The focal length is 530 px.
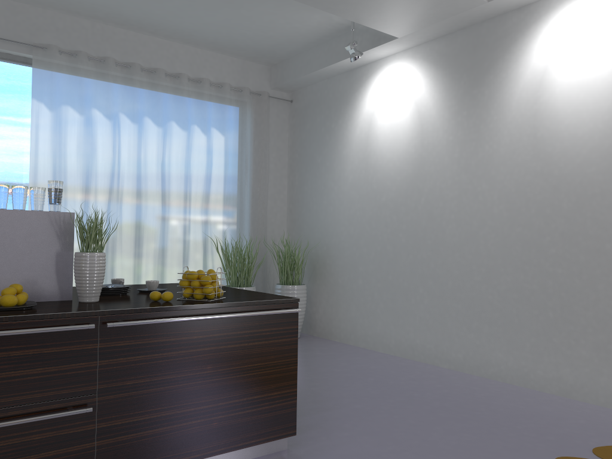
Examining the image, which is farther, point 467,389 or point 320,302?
point 320,302

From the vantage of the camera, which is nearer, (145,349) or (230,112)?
(145,349)

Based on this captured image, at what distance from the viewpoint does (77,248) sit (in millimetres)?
5471

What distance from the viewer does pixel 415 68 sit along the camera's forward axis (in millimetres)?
5437

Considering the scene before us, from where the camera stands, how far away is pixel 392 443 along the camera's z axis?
3.10 meters

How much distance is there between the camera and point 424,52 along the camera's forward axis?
17.5ft

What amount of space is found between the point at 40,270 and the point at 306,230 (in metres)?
4.43

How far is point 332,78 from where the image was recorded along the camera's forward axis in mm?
6500

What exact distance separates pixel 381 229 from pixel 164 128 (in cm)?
271

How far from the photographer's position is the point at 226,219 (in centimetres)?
656

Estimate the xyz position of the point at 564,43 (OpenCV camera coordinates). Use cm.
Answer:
(205, -148, 420)

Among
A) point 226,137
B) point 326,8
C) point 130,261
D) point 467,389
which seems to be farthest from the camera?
point 226,137

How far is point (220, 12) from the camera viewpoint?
17.7 feet

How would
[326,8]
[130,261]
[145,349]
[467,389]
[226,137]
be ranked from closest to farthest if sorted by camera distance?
[145,349], [467,389], [326,8], [130,261], [226,137]

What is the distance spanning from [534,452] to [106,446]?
7.55 feet

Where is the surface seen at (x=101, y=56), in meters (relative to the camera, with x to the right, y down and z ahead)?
(-2.21, -1.87, 5.74)

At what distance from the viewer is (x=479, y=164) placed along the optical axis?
15.7 feet

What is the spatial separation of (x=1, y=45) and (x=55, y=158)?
1174 millimetres

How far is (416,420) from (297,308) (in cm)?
126

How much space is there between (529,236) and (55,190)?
3.57 m

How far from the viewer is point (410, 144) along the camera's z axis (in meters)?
5.46

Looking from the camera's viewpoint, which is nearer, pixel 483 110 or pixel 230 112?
pixel 483 110

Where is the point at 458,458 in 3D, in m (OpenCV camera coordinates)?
(0.83, 1.26, 2.90)
